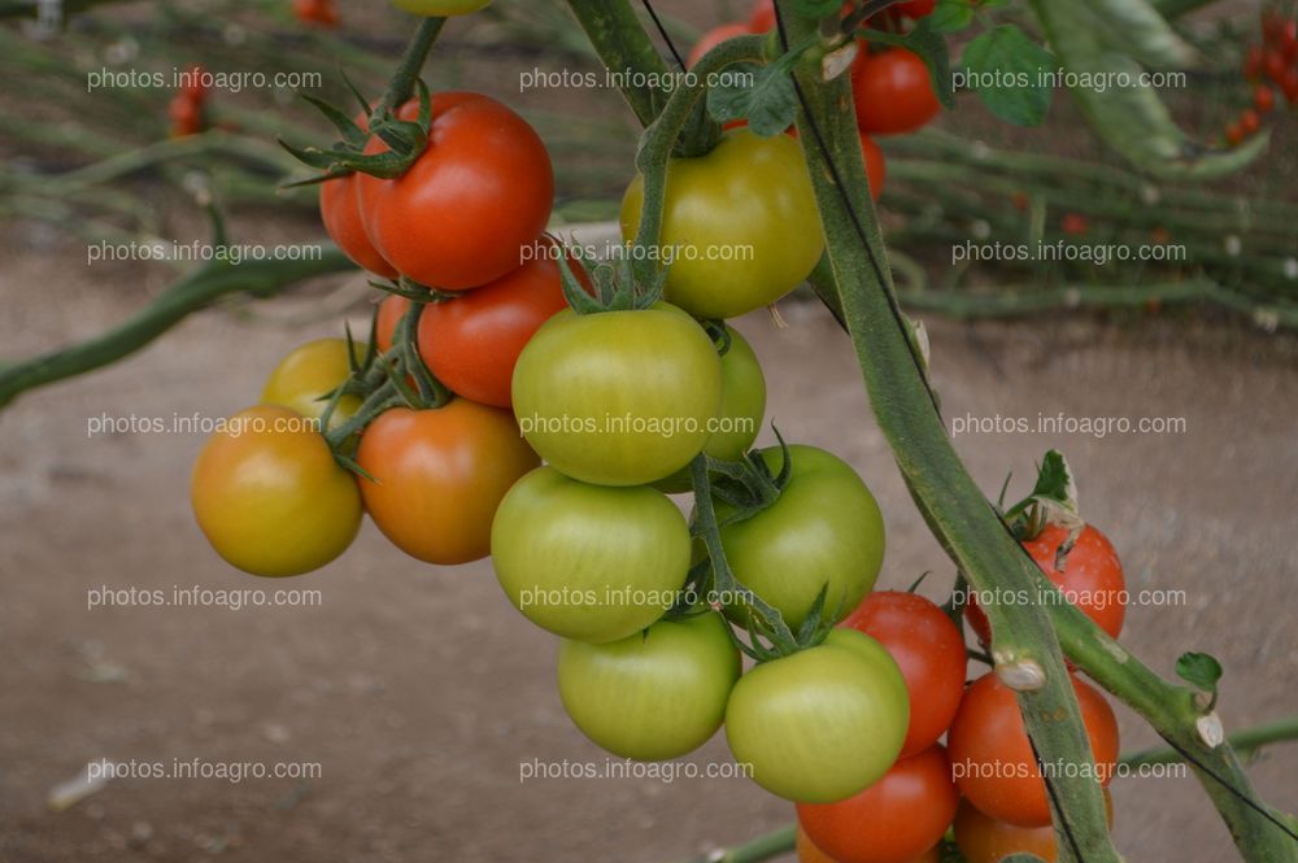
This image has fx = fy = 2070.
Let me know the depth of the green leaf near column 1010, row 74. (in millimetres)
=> 657
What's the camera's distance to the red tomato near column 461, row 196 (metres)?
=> 0.753
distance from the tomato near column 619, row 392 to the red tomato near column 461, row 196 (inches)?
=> 4.9
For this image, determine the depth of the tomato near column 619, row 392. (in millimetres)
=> 672
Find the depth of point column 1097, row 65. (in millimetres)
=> 539
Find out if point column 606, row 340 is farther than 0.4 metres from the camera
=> Yes.
